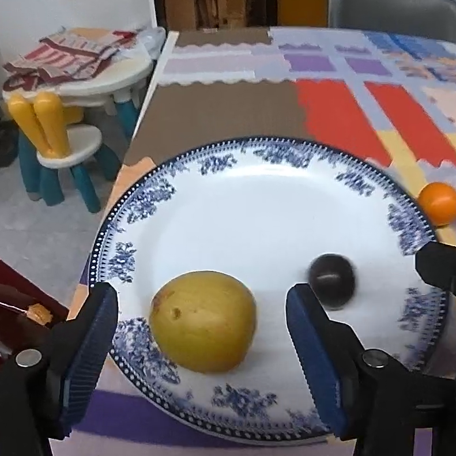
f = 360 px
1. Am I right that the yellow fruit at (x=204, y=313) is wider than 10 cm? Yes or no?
No
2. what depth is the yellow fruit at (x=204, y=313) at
Around 0.137 m
